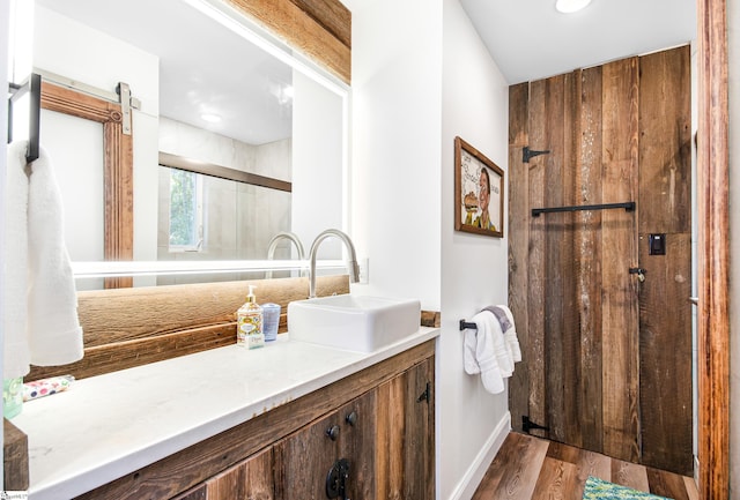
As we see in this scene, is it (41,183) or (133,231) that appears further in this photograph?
(133,231)

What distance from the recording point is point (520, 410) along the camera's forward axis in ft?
7.94

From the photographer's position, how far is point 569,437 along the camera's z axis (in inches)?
89.1

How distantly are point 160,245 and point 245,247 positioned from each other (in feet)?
1.02

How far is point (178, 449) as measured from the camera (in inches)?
24.4

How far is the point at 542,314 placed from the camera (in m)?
2.36

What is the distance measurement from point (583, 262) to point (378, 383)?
1.72 meters

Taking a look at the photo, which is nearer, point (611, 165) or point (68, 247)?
point (68, 247)

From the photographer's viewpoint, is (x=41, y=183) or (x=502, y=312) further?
(x=502, y=312)

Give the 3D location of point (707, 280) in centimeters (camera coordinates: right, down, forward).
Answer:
(56, 5, 61)

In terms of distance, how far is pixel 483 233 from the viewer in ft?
6.51

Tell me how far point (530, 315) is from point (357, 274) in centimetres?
149

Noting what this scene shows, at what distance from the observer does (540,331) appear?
2.36 metres

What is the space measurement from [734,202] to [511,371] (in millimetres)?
1416

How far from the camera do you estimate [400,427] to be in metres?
1.26

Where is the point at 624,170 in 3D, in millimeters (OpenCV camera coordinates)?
(1482, -464, 2139)

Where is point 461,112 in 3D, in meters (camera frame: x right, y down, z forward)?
(0.44, -0.66, 1.76)

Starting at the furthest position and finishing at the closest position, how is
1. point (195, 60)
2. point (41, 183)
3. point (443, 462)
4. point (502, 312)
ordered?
point (502, 312), point (443, 462), point (195, 60), point (41, 183)

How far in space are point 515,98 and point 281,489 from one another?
8.40 ft

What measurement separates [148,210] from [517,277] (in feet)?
7.07

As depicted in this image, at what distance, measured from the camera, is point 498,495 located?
72.2 inches

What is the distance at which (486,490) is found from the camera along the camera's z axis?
1.88 meters

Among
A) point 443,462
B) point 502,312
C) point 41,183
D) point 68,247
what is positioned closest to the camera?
point 41,183
